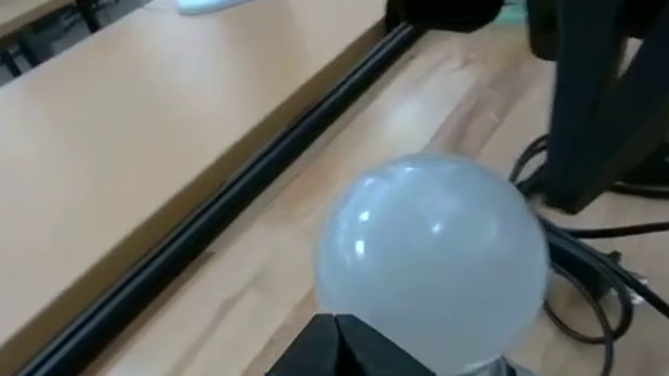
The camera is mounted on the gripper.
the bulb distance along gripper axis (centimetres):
1.0
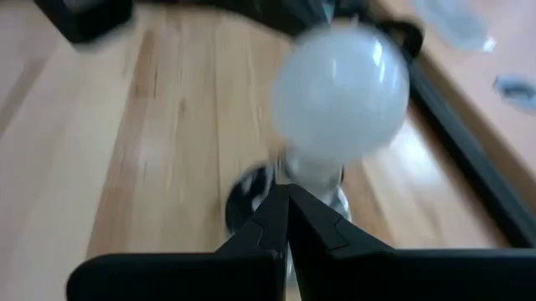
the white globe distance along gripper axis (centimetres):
1.6
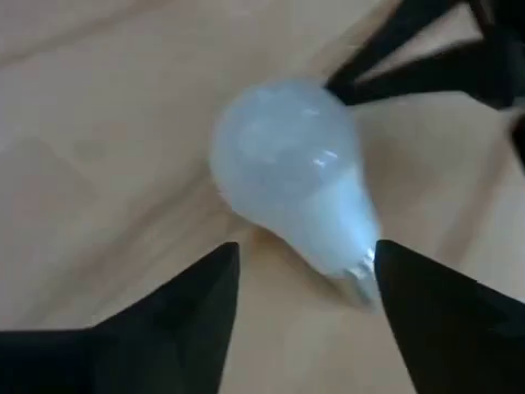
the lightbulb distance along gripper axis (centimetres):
2.8
